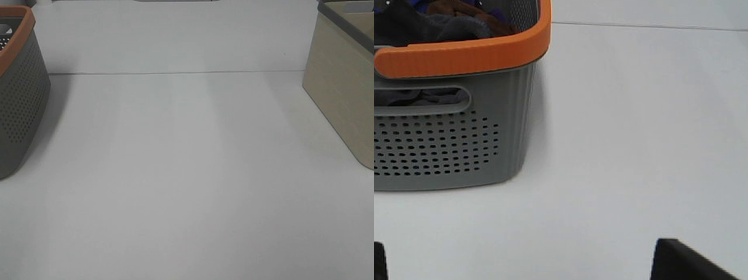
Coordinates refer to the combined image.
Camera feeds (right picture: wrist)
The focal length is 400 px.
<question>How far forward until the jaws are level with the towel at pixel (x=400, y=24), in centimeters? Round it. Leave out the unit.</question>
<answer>40</answer>
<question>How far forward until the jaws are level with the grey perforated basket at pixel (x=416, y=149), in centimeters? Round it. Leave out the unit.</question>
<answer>25</answer>
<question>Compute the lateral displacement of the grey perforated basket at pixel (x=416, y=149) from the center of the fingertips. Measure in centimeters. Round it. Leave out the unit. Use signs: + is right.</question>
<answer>-9</answer>
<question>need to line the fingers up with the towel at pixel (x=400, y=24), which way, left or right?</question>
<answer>left</answer>
